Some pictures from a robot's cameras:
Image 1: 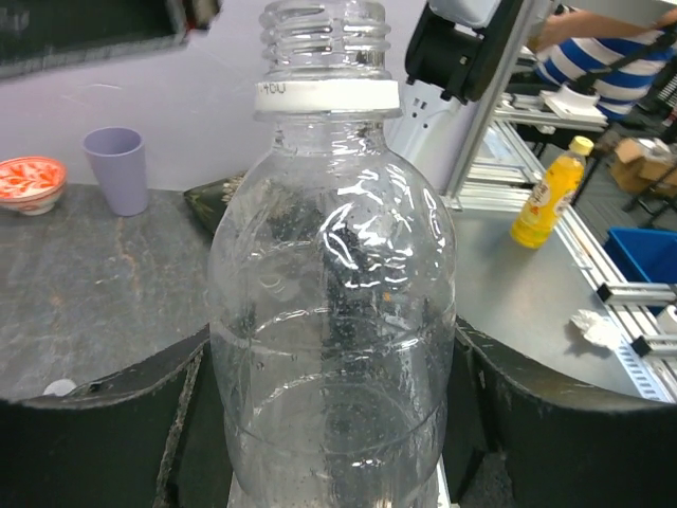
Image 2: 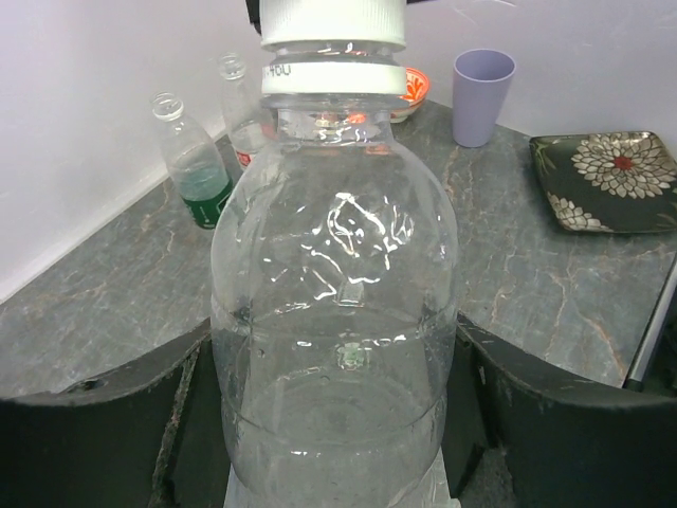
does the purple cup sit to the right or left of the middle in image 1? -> Left
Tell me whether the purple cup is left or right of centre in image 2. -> Right
